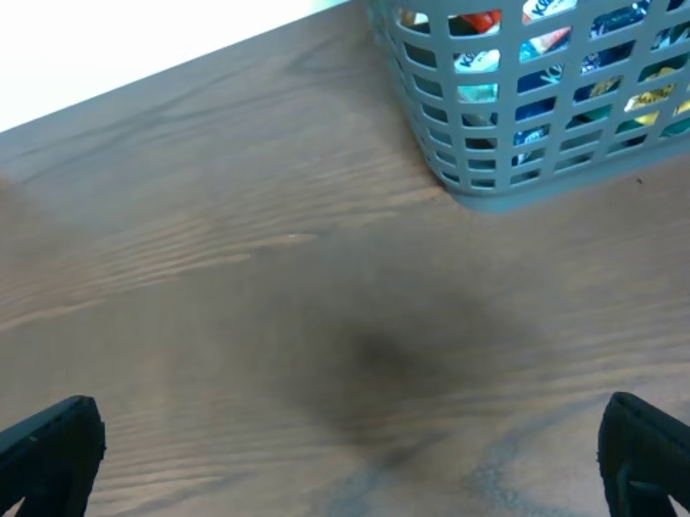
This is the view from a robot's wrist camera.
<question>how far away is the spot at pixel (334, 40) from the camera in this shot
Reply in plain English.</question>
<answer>I'd estimate 55.7 centimeters.</answer>
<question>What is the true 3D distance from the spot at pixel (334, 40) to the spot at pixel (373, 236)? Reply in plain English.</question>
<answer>Just about 28.9 centimeters.</answer>
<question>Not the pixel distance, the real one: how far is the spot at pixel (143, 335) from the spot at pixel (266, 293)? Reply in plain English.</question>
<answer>About 12.0 centimeters, straight-line.</answer>
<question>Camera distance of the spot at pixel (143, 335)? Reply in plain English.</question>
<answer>Maybe 40.8 centimeters.</answer>
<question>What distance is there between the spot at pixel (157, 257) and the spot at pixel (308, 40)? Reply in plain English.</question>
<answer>Straight line: 32.4 centimeters.</answer>
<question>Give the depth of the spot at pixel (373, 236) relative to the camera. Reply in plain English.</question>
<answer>Roughly 40.2 centimeters from the viewpoint.</answer>
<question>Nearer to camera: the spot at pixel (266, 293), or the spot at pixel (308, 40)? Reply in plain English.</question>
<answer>The spot at pixel (266, 293) is closer.</answer>
